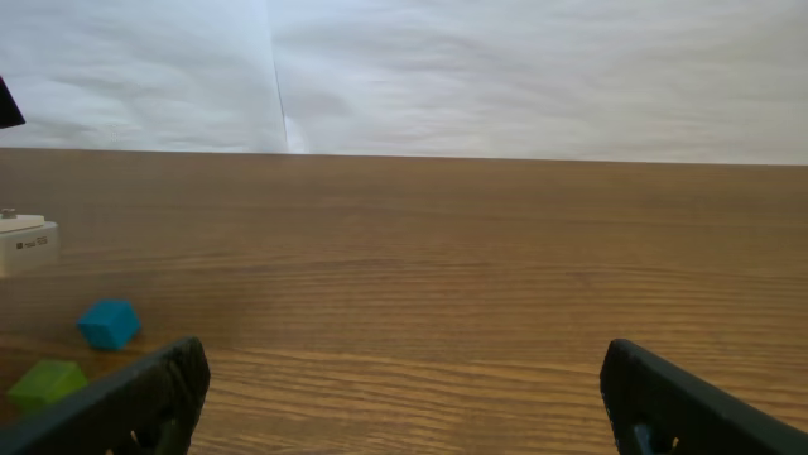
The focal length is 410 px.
left-right and up-down from the tool axis to the small green plastic cube at <54, 378>	left: 22.6 cm, down: 13.4 cm
fingertip distance (the small blue plastic cube at <107, 322>)	31.0 cm
end effector to the small green plastic cube at <54, 378> axial	11.0 cm
